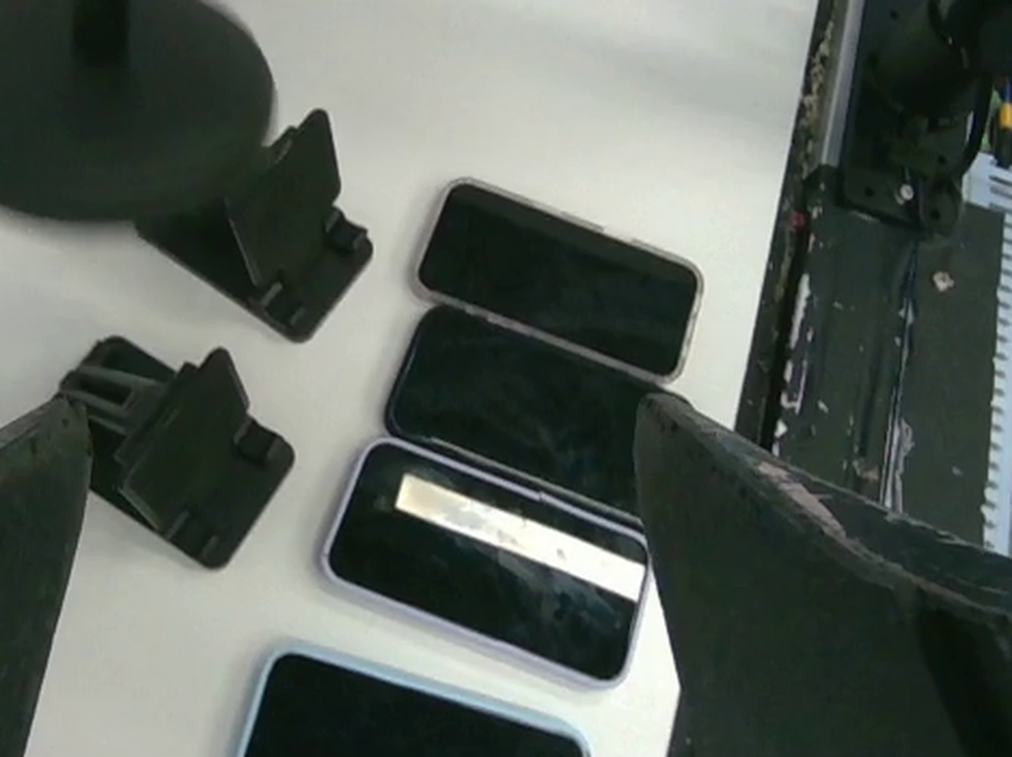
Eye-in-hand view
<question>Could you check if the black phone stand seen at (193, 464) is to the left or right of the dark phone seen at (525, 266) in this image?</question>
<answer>left</answer>
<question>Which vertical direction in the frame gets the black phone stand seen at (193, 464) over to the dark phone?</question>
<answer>up</answer>
